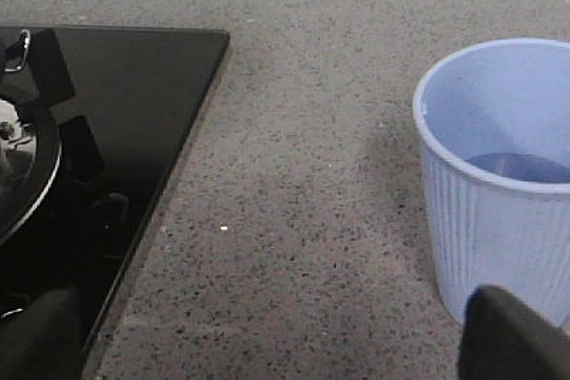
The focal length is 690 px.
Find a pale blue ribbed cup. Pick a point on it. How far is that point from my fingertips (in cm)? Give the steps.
Where the fingertips would meet: pixel (284, 338), depth ≈ 11.7 cm
Pale blue ribbed cup: pixel (545, 132), depth ≈ 28.1 cm
Ahead = object depth − fingertip depth = 28.1 − 11.7 = 16.4 cm
Right of the fingertips ≈ 10.6 cm
Down from the fingertips ≈ -3.9 cm
Straight-line distance = √(ahead² + right² + down²) = √(16.4² + 10.6² + (-3.9)²) = 19.9 cm
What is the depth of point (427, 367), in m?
0.286
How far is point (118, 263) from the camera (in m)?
0.334
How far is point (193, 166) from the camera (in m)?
0.389
